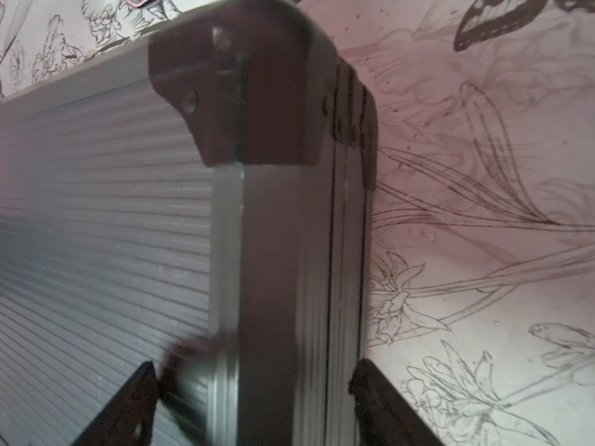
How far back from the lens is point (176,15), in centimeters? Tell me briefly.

Looking through the camera, point (176,15) is about 21.9 centimeters away.

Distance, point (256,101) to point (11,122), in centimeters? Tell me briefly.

The distance of point (256,101) from point (11,122) is about 16.1 centimeters.

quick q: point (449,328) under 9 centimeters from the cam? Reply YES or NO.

NO

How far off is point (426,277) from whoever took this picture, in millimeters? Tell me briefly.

The depth of point (426,277) is 152 millimeters.

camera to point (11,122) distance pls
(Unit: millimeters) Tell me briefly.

Measured from the camera, point (11,122) is 140 millimeters away.

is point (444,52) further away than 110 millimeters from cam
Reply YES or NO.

YES

